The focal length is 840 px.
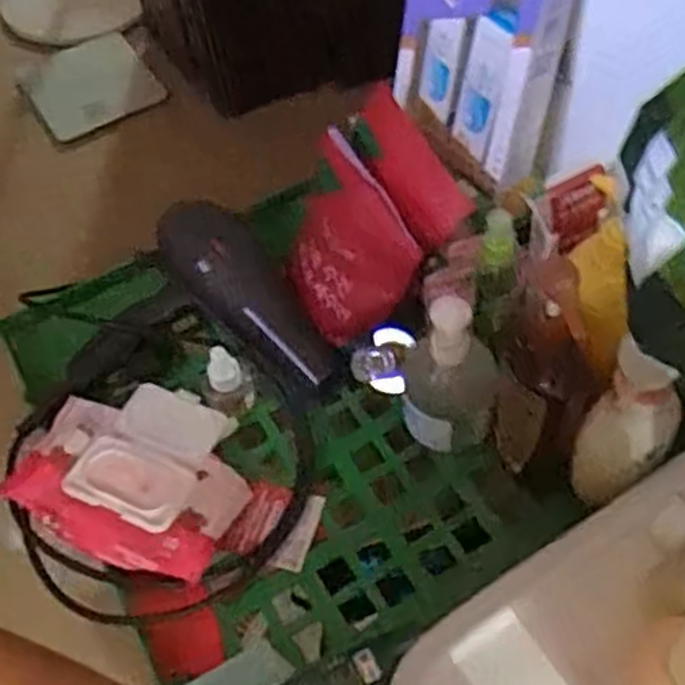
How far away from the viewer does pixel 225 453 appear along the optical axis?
30.91 inches

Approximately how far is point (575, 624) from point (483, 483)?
16.8 centimetres

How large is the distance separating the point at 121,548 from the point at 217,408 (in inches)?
5.94

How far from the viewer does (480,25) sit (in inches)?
25.39

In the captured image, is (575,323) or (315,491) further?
(315,491)

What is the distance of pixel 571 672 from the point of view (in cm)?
57.2

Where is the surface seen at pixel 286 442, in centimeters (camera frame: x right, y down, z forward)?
(-4.9, 9.2, 79.7)

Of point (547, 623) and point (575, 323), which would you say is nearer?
point (575, 323)

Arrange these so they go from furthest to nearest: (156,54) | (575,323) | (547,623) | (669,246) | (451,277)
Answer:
1. (156,54)
2. (451,277)
3. (547,623)
4. (575,323)
5. (669,246)

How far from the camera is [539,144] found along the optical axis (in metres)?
0.72

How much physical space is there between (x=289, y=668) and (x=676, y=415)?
0.35 metres

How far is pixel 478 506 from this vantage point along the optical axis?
72.3cm

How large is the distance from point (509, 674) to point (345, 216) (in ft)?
1.28

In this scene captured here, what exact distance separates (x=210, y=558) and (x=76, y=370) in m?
0.23

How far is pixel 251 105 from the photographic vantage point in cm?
209.0

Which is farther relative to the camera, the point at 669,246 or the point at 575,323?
the point at 575,323

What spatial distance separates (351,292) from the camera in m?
0.77

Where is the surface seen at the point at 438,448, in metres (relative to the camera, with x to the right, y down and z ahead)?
(0.087, 0.094, 0.755)

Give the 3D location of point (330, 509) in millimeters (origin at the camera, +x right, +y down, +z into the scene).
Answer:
(-9, 145, 758)

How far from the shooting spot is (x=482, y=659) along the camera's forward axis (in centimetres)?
56.3

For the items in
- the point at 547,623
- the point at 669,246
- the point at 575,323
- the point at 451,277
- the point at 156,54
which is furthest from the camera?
the point at 156,54

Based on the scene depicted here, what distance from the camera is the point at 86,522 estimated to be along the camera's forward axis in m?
0.71

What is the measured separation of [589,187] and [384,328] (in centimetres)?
24.5
